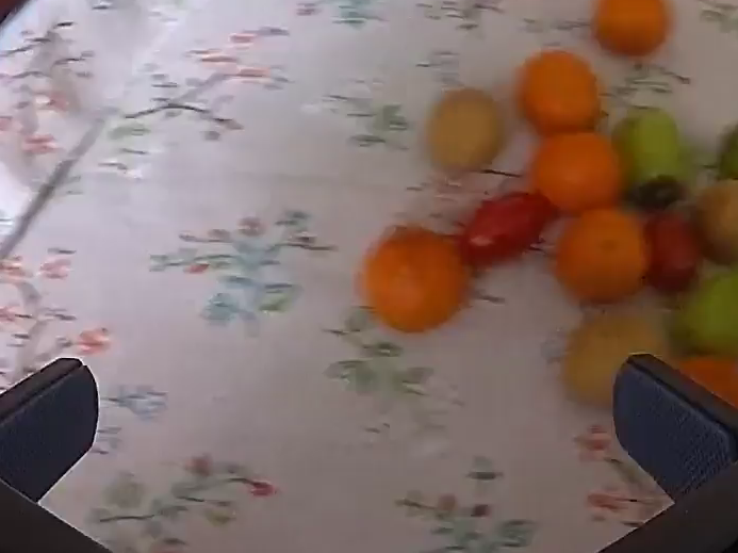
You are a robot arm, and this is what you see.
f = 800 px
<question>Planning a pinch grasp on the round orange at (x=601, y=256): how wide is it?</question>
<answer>approximately 0.030 meters</answer>
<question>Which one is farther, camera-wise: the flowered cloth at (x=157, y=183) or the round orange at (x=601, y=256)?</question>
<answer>the flowered cloth</answer>
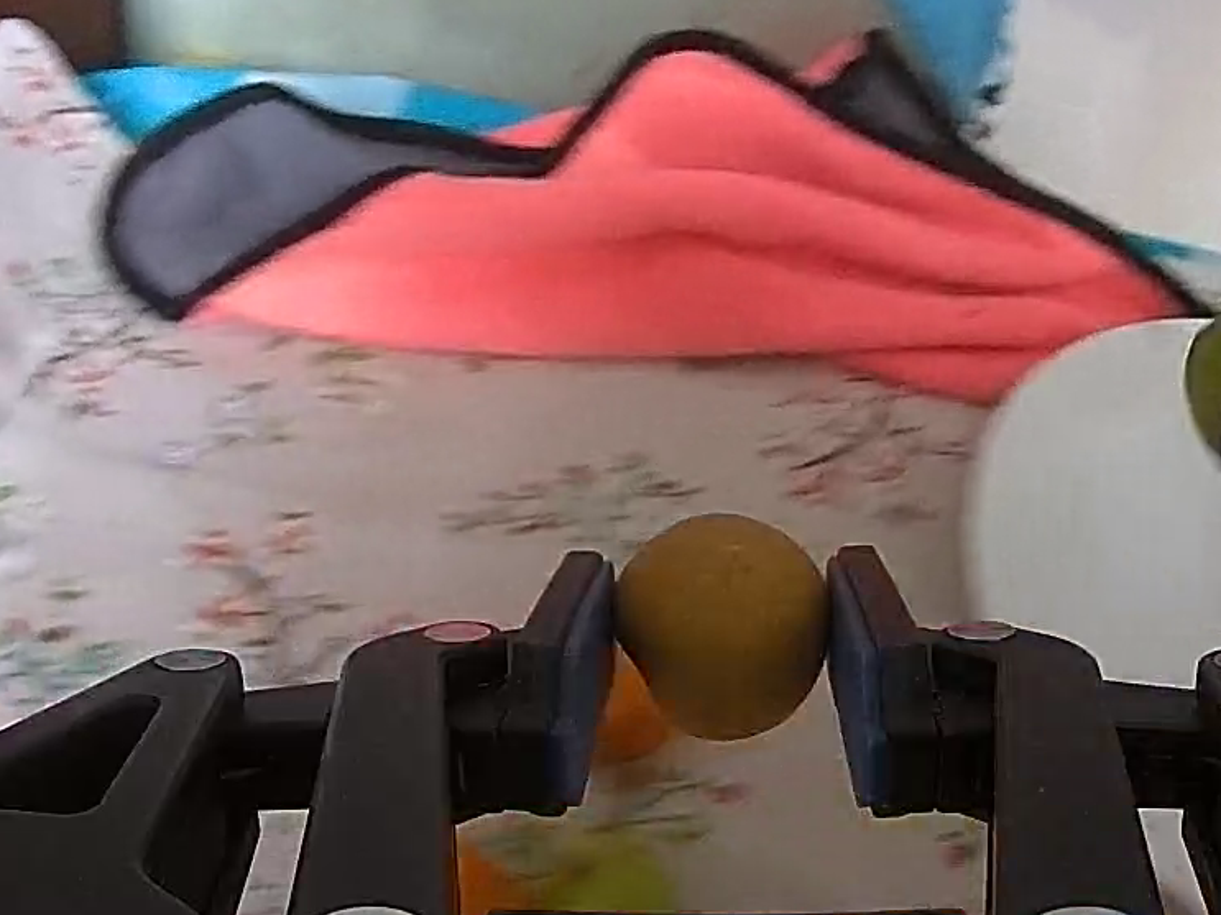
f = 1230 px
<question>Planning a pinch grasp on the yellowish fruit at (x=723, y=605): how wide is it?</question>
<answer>approximately 0.026 meters</answer>
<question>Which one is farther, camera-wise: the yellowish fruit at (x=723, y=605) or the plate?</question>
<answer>the plate</answer>
